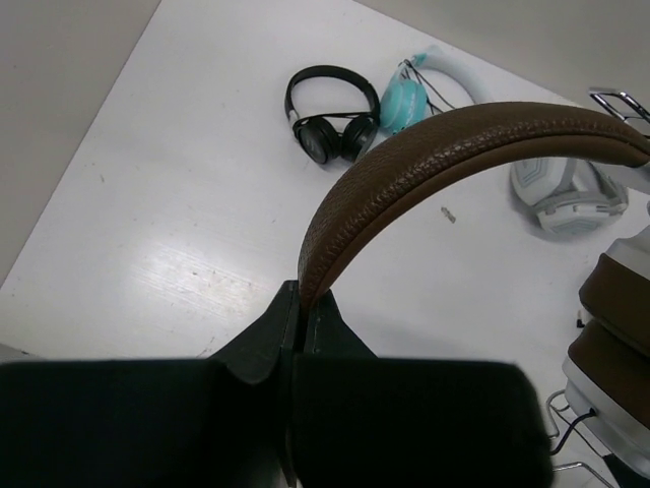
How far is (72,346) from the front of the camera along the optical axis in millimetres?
498

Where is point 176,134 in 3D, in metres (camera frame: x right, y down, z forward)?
(-0.216, -0.164, 0.577)

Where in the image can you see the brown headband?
[427,153]

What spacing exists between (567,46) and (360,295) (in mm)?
532

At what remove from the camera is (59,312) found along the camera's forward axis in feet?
1.647

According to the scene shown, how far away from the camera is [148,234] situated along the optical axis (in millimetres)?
542

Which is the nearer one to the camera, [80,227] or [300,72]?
[80,227]

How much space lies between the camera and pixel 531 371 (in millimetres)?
610

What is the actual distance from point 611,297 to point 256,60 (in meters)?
0.600

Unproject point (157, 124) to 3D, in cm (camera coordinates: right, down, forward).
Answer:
(-24.2, -17.8, 57.5)

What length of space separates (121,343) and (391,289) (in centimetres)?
37.5

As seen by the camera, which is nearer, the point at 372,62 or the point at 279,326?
the point at 279,326

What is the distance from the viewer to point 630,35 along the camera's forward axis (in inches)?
23.66

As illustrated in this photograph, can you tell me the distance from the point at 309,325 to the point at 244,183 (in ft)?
1.659

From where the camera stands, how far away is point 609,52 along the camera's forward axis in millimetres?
633

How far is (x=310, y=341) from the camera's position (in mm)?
92

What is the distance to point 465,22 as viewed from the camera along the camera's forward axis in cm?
66.6
